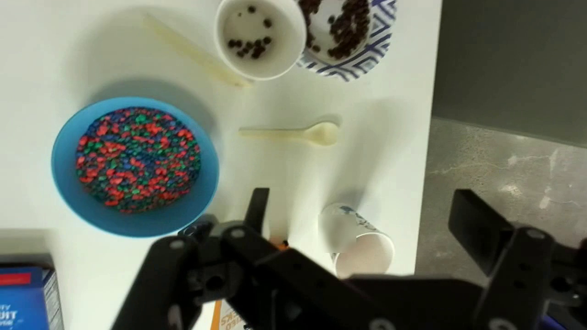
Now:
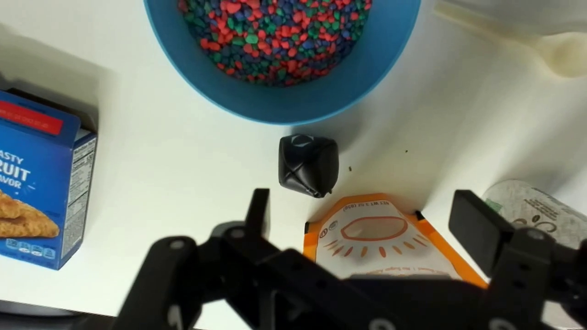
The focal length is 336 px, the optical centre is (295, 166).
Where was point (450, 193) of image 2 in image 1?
[299, 223]
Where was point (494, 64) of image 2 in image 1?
[287, 150]
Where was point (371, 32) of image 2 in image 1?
[204, 164]
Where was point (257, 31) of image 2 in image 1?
[137, 186]
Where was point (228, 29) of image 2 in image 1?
[119, 191]
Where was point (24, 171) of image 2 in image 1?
[13, 312]
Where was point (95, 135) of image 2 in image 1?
[54, 270]
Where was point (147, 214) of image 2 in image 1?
[107, 306]
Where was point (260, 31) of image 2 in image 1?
[139, 186]
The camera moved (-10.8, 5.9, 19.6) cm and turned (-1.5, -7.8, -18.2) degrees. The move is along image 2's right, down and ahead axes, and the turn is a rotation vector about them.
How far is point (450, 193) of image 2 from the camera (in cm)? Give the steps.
In image 1: (299, 223)
Lens distortion: small
Without the rotation = (299, 223) rotated by (1.5, 7.8, 18.2) degrees = (327, 220)
Shift in x = 327 − 450 = -123 px
Pixels from centre = 327 − 295 = 32 px
Depth = (focal length × move right − pixels from centre × move ahead) / shift = (336 × (-10.8) − 32 × 19.6) / (-123) = (-3628.8 − 627.2) / (-123) = -4256 / (-123) = 34.6 cm
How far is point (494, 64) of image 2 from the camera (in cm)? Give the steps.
In image 1: (287, 150)
Lens distortion: small
Without the rotation = (287, 150) rotated by (1.5, 7.8, 18.2) degrees = (339, 147)
Shift in x = 339 − 494 = -155 px
Pixels from centre = 339 − 295 = 44 px
Depth = (focal length × move right − pixels from centre × move ahead) / shift = (336 × (-10.8) − 44 × 19.6) / (-155) = (-3628.8 − 862.4) / (-155) = -4491.2 / (-155) = 29.0 cm
